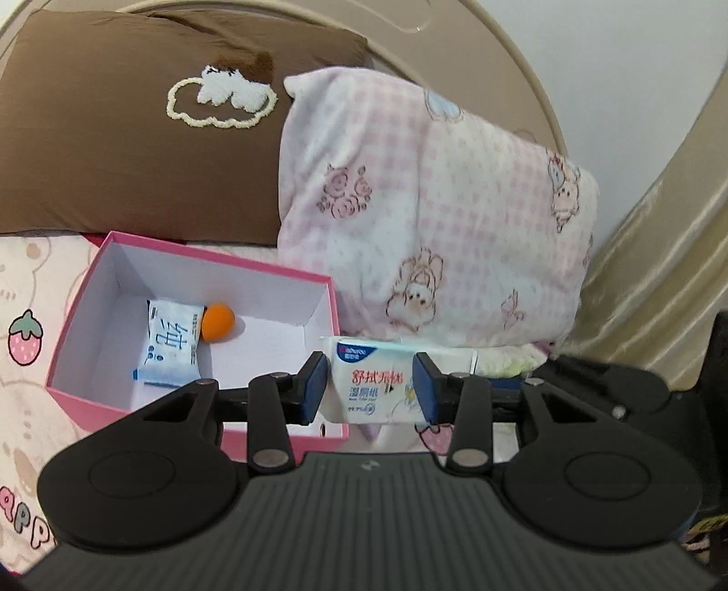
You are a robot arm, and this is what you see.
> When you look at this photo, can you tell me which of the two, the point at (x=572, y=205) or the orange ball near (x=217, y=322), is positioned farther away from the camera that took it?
point at (x=572, y=205)
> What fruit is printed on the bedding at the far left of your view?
Strawberry
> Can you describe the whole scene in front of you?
I'm looking at a bed with cartoon-print bedding and two pillows, one brown and one pale with a pink pattern, against a curved headboard. An open box with pink edges sits on the bed, with a small packet and a round orange object inside. My black gripper is in the foreground, and a shiny beige curtain hangs on the right.
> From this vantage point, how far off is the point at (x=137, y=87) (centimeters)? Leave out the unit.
31.5
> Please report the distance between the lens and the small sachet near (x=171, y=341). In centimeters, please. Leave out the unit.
34.6
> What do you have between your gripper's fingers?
A white packet with red and blue printing
